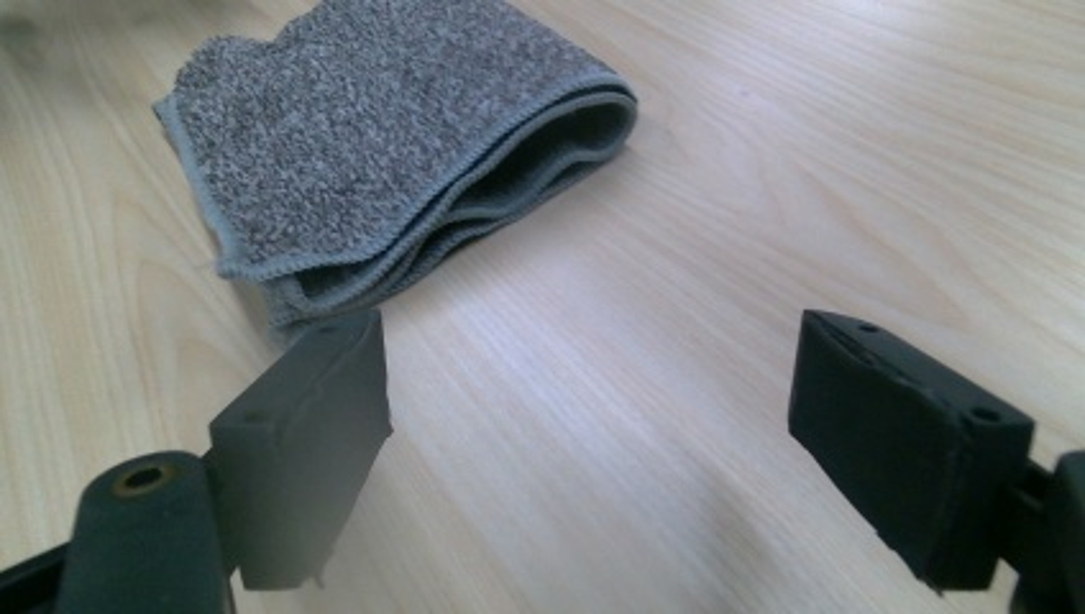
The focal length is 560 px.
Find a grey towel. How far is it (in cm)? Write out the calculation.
Pixel: (377, 134)
Edges: (202, 207), (591, 56)
Size in the image = √((591 − 202)² + (207 − 56)²) = 417 px
True size ≈ 13.0 cm
Distance from the camera = focal length × true size / size in the image = 560 × 13.0 / 417 = 17.5 cm
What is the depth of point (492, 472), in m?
0.136
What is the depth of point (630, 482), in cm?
13.1
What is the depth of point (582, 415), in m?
0.142
